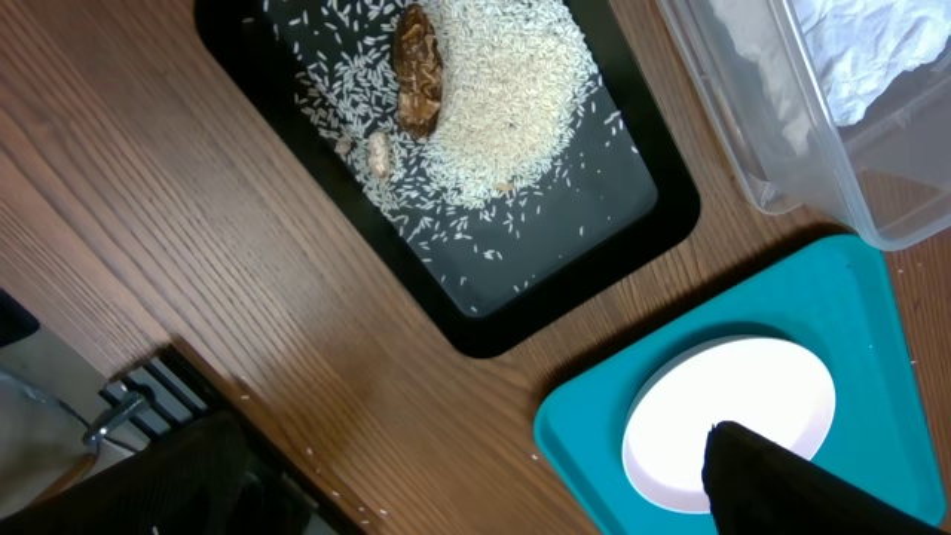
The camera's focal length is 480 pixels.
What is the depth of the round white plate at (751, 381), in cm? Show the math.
Real size ≈ 18.5 cm
Edge pixels: (625, 469), (824, 365)
Apparent size = √((824 − 625)² + (469 − 365)²) = 225 px
Distance from the camera = focal length × real size ÷ apparent size = 480 × 18.5 ÷ 225 = 39.5 cm
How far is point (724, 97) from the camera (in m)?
0.31
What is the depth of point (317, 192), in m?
0.31
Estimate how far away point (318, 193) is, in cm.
31.3
